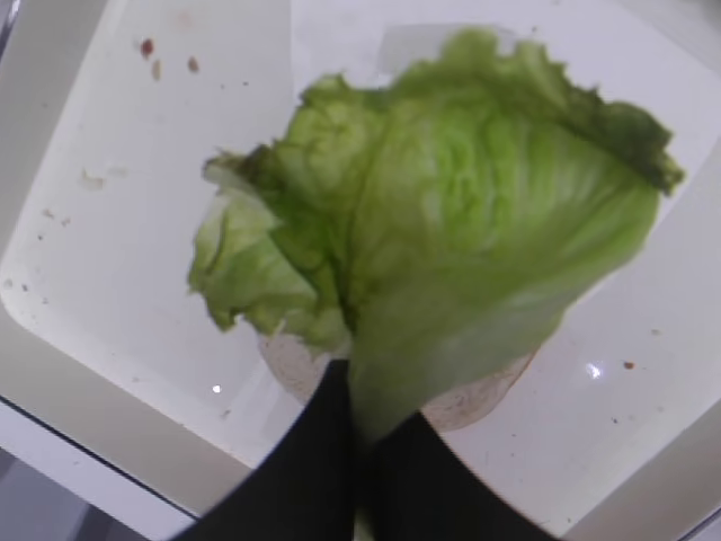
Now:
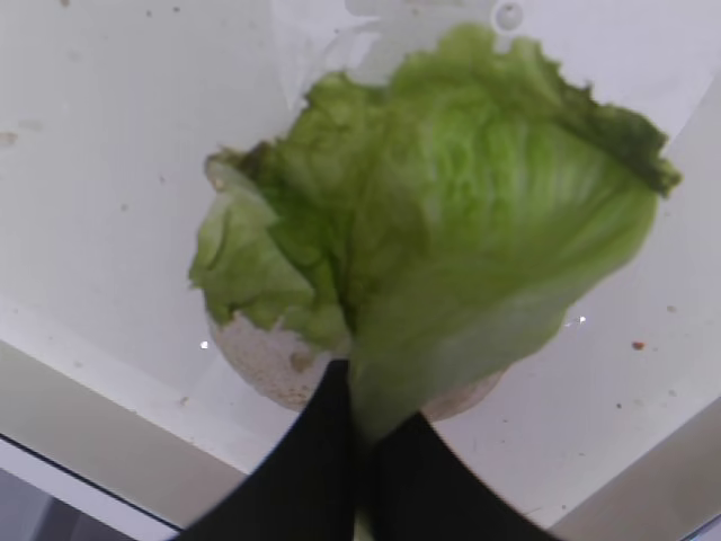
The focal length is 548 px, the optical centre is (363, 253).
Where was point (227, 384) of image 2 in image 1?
[265, 399]
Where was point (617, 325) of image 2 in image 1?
[610, 346]
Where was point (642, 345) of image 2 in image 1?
[633, 365]
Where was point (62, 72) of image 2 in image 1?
[147, 130]
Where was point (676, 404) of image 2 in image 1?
[665, 419]
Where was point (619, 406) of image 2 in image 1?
[614, 421]
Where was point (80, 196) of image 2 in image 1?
[152, 231]
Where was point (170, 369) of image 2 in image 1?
[216, 383]
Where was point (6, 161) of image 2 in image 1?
[92, 201]
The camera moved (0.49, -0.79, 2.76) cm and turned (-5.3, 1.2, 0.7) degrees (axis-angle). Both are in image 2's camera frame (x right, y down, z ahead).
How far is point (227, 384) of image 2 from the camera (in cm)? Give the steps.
Same point in image 1: (265, 399)
Lens distortion: small
Without the rotation = (265, 399) rotated by (5.3, -1.2, -0.7) degrees = (257, 348)
Disparity in y = 348 - 384 = -36 px
Pixels from centre = 348 - 253 = 95 px
Depth = (focal length * move down - pixels from centre * move ahead) / disparity = (548 * (-0.79) - 95 * 2.76) / (-36) = (-432.92 - 262.2) / (-36) = -695.12 / (-36) = 19.3 cm
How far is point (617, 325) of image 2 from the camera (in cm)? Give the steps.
Same point in image 1: (610, 346)
Lens distortion: small
Without the rotation = (610, 346) rotated by (5.3, -1.2, -0.7) degrees = (594, 291)
Disparity in y = 291 - 325 = -34 px
Pixels from centre = 291 - 253 = 38 px
Depth = (focal length * move down - pixels from centre * move ahead) / disparity = (548 * (-0.79) - 38 * 2.76) / (-34) = (-432.92 - 104.88) / (-34) = -537.8 / (-34) = 15.8 cm
